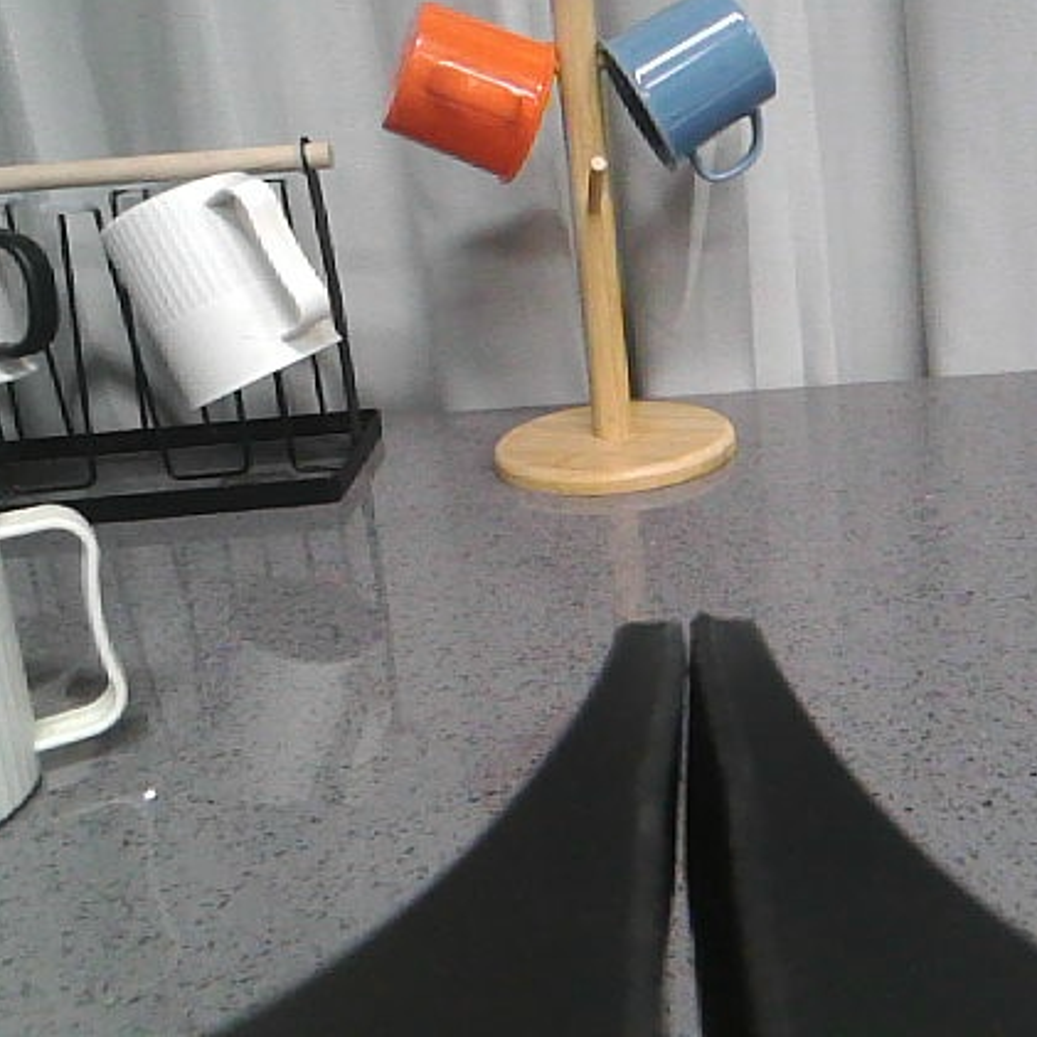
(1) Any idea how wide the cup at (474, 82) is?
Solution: About 7.2 centimeters.
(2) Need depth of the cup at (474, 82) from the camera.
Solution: About 58.2 centimeters.
